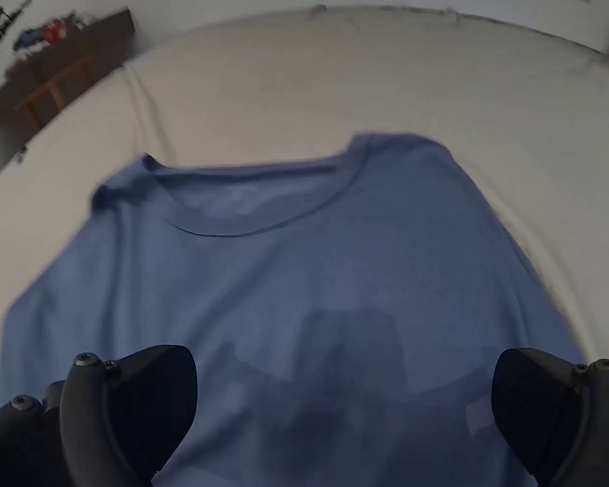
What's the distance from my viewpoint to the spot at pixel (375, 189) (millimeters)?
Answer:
Roughly 206 millimeters.
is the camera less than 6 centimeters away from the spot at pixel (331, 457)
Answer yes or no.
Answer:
no
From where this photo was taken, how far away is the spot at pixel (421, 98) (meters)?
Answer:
I'd say 0.316 meters.
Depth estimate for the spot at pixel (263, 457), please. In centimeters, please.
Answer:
About 11.8 centimeters from the camera.
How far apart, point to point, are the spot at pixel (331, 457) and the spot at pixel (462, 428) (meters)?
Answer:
roughly 0.067 meters
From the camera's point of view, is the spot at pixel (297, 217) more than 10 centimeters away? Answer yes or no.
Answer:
yes
